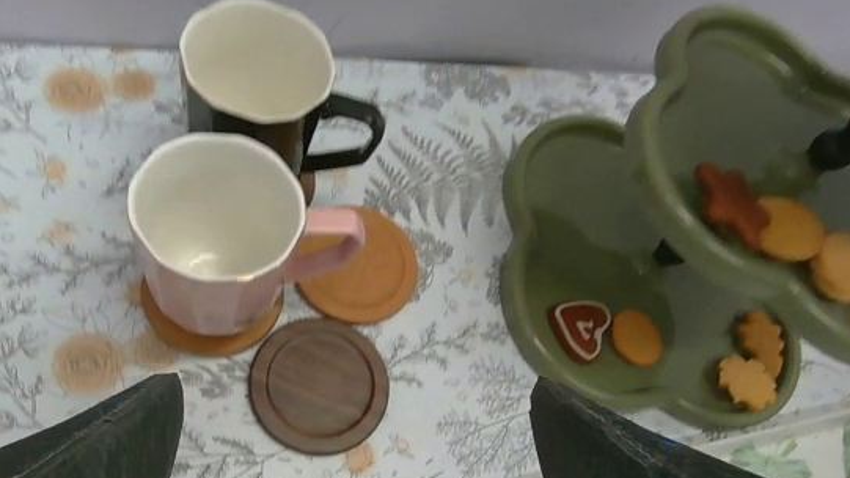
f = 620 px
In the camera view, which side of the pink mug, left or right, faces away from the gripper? left
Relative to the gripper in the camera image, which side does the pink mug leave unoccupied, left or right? right
